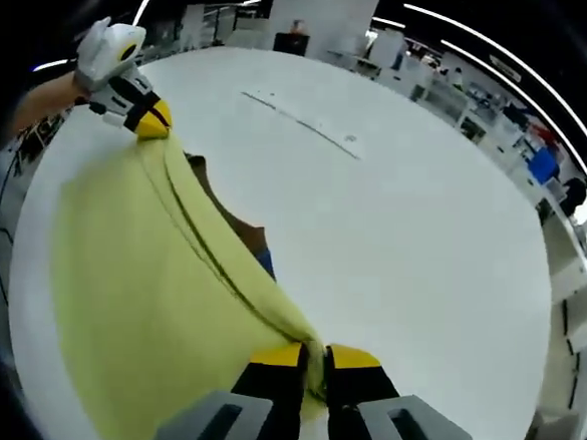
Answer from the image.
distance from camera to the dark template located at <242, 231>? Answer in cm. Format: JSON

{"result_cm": 15.4}

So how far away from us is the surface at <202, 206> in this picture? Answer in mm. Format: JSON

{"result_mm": 160}

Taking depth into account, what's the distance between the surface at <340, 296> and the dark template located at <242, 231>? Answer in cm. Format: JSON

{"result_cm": 8.5}

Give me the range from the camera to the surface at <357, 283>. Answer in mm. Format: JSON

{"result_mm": 145}

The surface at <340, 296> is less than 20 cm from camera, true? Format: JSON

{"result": true}

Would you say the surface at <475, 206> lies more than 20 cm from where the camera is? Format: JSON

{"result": true}

